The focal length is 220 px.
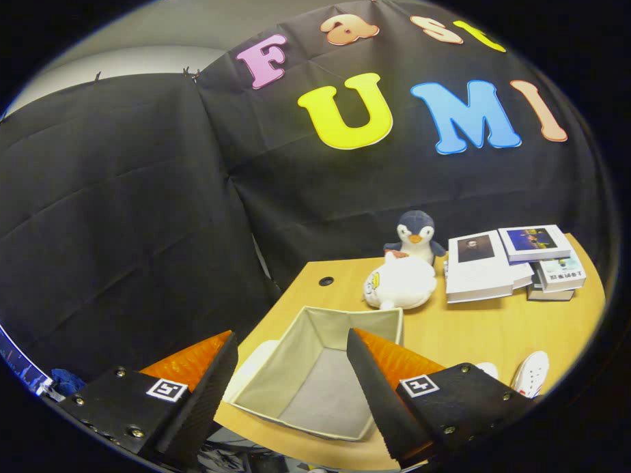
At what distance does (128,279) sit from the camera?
54.3cm

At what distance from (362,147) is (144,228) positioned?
83.7cm

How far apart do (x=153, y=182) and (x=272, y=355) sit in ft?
2.533

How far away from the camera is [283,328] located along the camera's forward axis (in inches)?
23.64

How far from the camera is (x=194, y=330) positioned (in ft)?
2.404

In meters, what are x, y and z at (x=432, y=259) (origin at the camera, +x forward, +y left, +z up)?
(0.582, -0.339, -0.069)

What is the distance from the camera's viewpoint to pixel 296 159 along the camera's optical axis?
0.854m

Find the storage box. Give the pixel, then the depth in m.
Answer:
(318,375), 0.374 m

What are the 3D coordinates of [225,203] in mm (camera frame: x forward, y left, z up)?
(954, 408, 180)

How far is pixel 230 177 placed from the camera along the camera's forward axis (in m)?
1.006

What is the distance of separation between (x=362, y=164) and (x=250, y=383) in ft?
2.611

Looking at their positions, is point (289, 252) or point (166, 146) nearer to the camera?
point (166, 146)

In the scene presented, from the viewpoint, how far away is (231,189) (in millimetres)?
988

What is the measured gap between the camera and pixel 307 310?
395 mm

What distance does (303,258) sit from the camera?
107.7 centimetres

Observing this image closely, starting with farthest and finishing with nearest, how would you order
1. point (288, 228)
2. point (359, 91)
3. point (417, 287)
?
point (288, 228)
point (359, 91)
point (417, 287)

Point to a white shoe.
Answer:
[533,373]

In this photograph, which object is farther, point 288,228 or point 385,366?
point 288,228

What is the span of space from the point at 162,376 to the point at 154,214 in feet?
2.605
